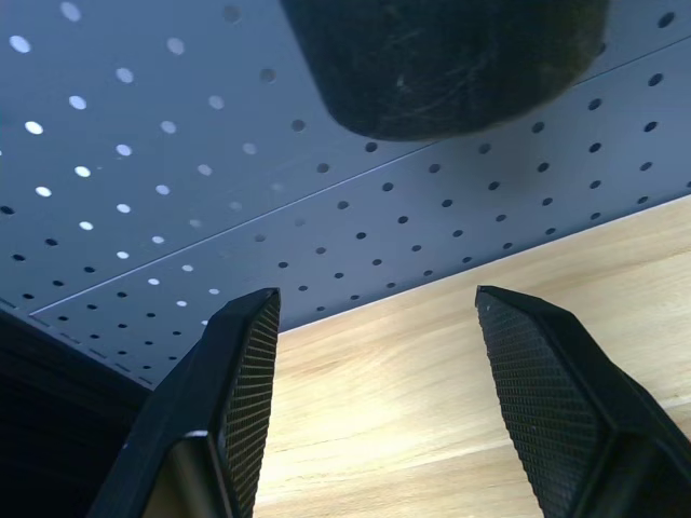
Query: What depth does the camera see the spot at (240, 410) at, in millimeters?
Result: About 67 mm.
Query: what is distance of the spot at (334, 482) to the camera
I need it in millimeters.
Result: About 203 mm.
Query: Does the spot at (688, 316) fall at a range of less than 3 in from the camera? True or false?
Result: False.
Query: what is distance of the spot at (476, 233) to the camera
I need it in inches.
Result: About 9.8 in.
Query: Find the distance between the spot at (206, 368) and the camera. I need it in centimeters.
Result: About 6.7 cm.
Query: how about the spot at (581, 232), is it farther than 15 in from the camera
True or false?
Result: False.
